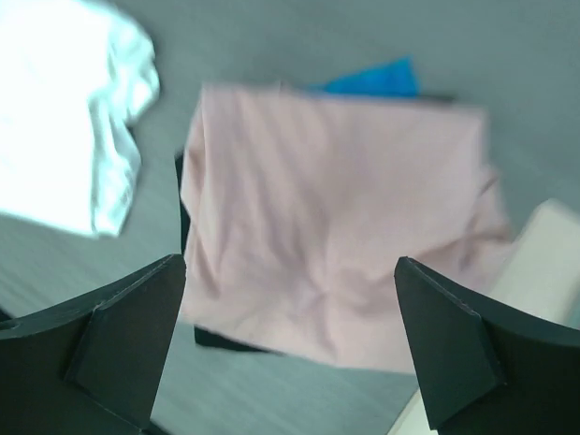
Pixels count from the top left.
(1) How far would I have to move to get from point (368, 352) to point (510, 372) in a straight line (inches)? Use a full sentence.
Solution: The 3D distance between point (368, 352) and point (510, 372) comes to 9.7 in.
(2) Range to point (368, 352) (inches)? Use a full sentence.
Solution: The estimated depth of point (368, 352) from the camera is 11.9 in.
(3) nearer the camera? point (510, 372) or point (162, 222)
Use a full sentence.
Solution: Of point (510, 372) and point (162, 222), nearest the camera position is point (510, 372).
